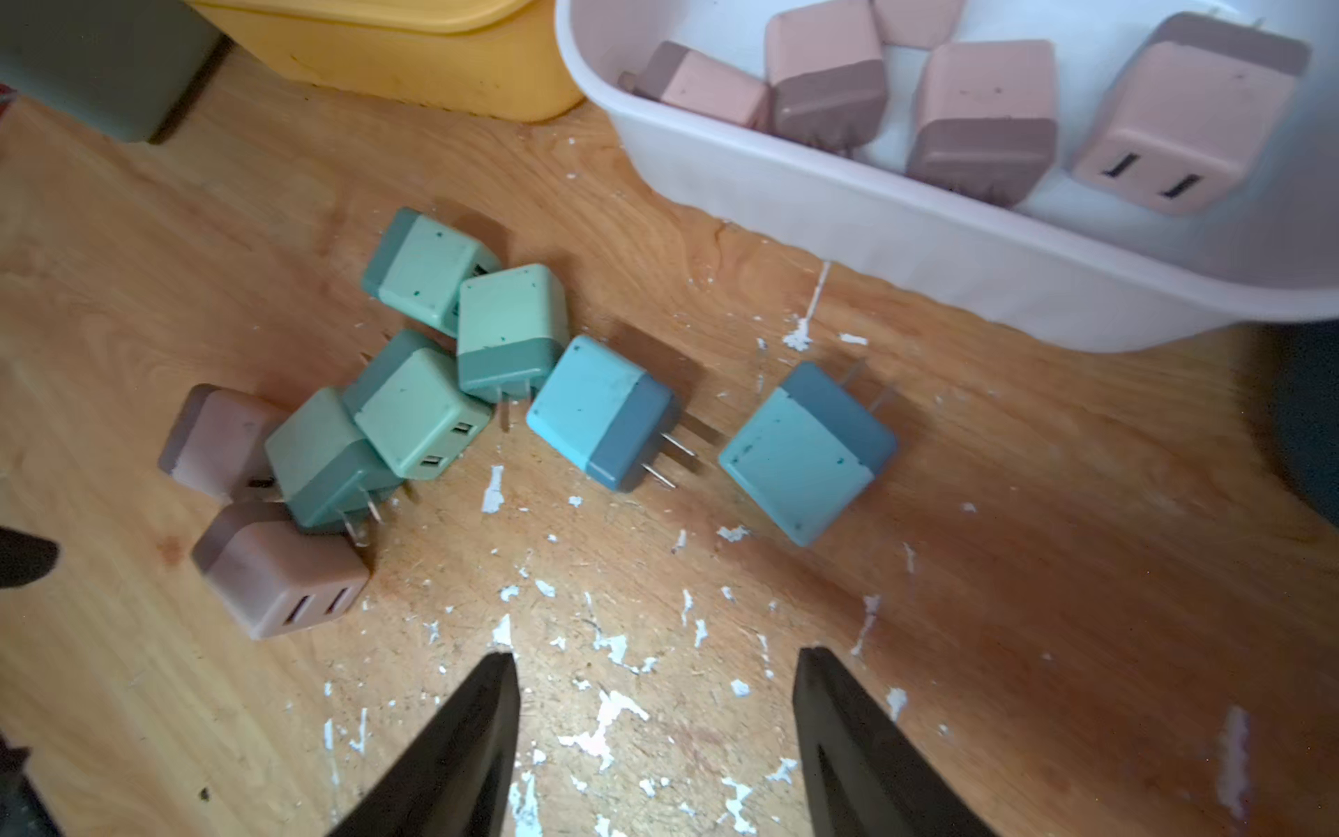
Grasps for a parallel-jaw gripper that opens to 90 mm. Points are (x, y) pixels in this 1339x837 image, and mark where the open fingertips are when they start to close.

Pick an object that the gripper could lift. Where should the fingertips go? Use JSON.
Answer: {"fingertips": [[351, 370], [496, 448]]}

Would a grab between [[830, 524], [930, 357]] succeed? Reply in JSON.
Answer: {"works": false, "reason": "finger_hits_object"}

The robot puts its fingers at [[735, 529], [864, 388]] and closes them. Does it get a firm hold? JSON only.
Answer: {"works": true}

